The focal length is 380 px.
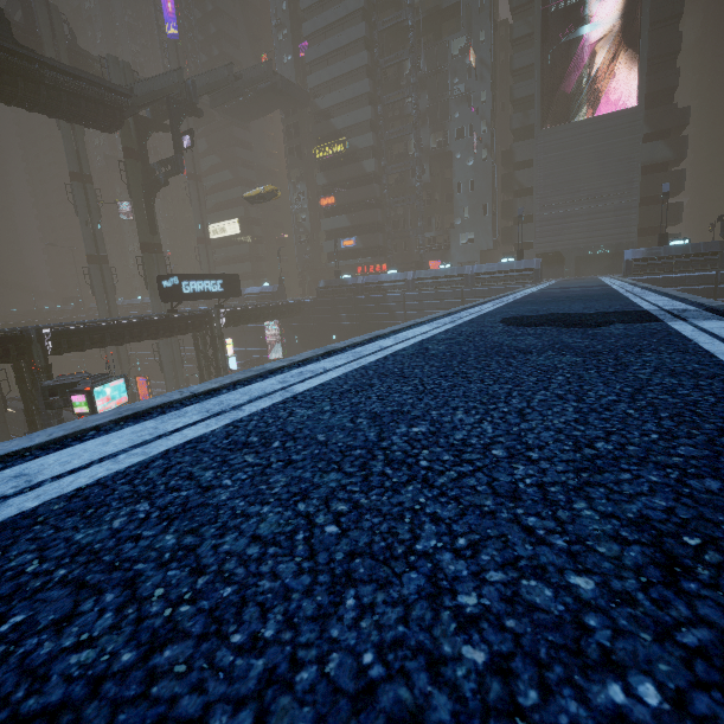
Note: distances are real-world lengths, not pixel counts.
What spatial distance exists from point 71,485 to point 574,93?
7107 centimetres

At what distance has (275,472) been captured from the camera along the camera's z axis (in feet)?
5.38

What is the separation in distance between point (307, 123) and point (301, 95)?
4843 millimetres

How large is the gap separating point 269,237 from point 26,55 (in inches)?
1690

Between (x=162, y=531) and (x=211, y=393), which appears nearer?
(x=162, y=531)

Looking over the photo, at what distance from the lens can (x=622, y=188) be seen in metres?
37.3

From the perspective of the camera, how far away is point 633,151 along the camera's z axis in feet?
119

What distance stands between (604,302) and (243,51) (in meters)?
76.3

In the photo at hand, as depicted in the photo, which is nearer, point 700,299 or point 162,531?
point 162,531

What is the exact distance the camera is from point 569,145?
38.7m

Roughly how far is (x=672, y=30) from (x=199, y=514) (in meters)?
55.5

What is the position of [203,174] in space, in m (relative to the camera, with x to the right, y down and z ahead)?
(-28.18, -33.11, 66.65)

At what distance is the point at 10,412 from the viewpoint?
36455mm

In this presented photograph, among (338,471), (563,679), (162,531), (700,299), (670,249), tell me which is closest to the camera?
(563,679)

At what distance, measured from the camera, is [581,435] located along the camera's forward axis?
69.7 inches

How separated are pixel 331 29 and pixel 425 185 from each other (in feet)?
73.2

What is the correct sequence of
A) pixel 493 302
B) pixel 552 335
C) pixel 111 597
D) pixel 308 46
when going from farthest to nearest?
1. pixel 308 46
2. pixel 493 302
3. pixel 552 335
4. pixel 111 597

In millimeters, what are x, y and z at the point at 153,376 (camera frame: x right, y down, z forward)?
(-36062, 2488, 65018)

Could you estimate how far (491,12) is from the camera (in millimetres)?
41763

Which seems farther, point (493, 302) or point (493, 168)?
point (493, 168)

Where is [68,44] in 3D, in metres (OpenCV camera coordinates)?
(-33.42, -36.04, 42.51)

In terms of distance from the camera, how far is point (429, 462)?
5.31ft

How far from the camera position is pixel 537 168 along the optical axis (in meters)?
40.5
